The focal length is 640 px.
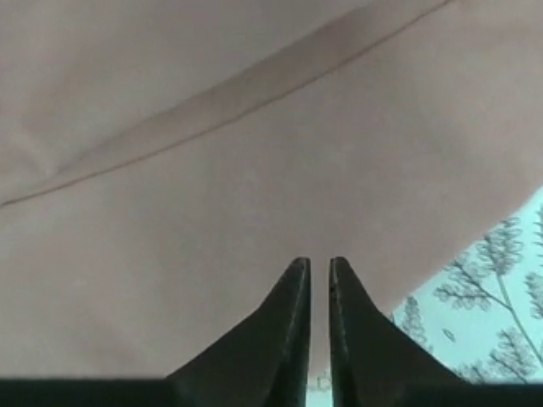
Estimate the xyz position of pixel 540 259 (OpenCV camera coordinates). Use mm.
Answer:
(84, 17, 194)

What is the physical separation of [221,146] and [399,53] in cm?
5.8

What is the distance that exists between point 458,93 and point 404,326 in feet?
0.242

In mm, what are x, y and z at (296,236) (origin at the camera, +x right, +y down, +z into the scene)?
(8, 10, 193)

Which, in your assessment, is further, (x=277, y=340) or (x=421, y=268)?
(x=421, y=268)

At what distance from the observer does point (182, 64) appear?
0.181 metres

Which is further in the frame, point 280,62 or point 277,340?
point 280,62

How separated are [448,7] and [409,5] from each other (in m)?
0.011

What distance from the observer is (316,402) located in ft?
0.682

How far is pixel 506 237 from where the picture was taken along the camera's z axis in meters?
0.193

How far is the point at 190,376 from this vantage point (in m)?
0.083

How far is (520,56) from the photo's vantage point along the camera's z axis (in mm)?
177

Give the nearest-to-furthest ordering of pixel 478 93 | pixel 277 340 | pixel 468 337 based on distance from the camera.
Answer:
pixel 277 340
pixel 478 93
pixel 468 337

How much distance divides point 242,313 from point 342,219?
0.140 ft

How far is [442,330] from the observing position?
0.201 metres

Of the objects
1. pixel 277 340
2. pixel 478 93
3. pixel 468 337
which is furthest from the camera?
pixel 468 337

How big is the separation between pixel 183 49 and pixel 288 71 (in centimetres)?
3.0

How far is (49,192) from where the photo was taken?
0.192 m

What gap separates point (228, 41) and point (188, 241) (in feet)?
0.197

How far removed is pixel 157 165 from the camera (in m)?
0.191

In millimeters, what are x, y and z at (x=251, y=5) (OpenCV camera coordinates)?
(-5, -55, 177)

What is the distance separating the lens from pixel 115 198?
19.3 centimetres
